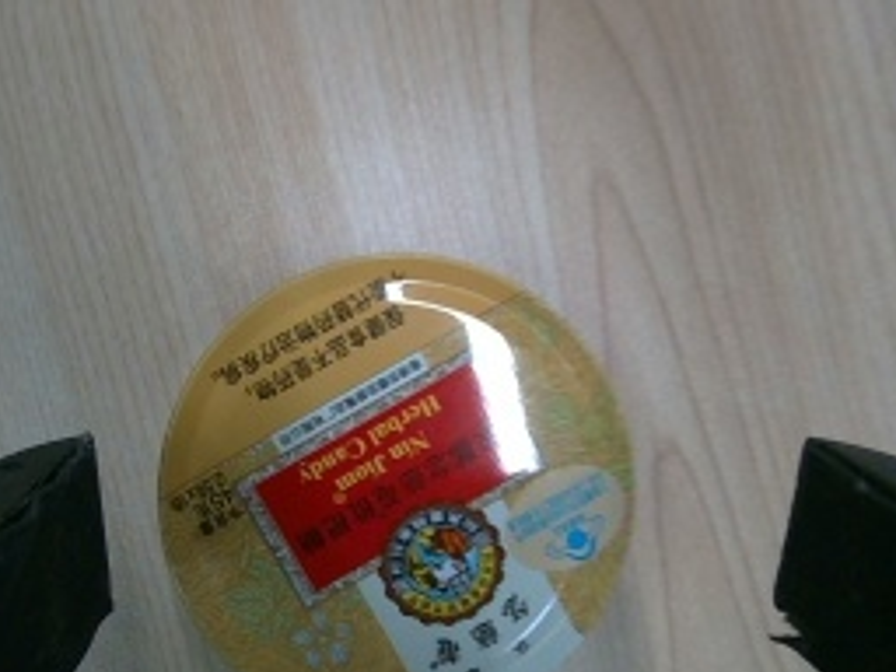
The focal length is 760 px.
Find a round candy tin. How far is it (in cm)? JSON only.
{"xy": [397, 474], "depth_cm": 11.0}
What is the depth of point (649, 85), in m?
0.138
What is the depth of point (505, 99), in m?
0.135
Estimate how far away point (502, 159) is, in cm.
13.5
